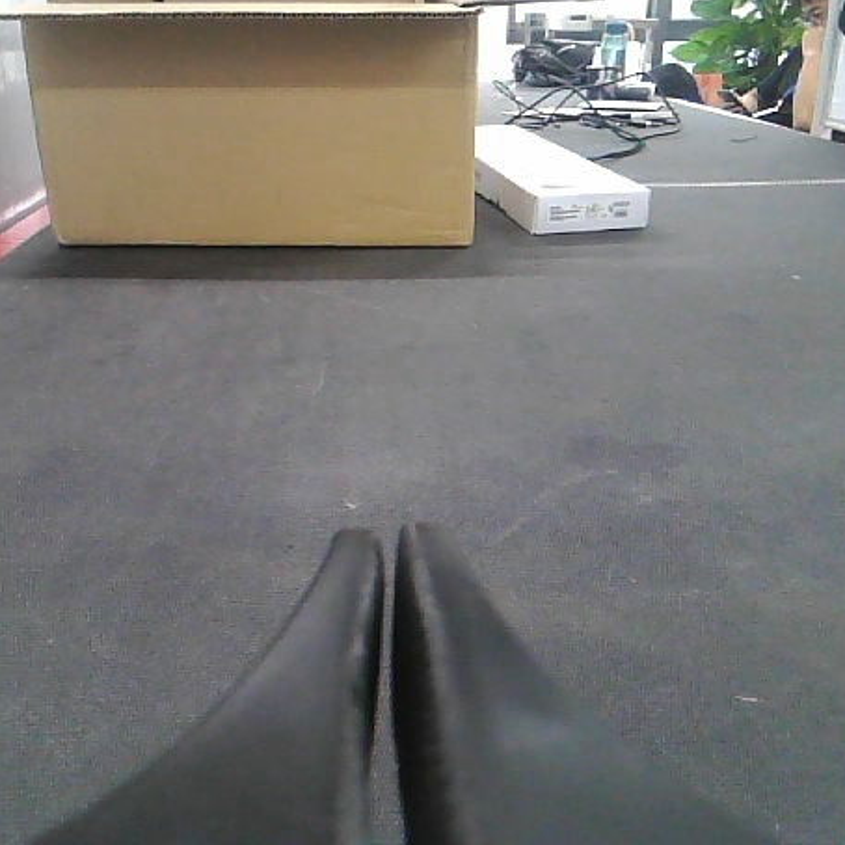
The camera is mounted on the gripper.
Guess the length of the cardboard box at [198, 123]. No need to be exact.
445 mm end to end.

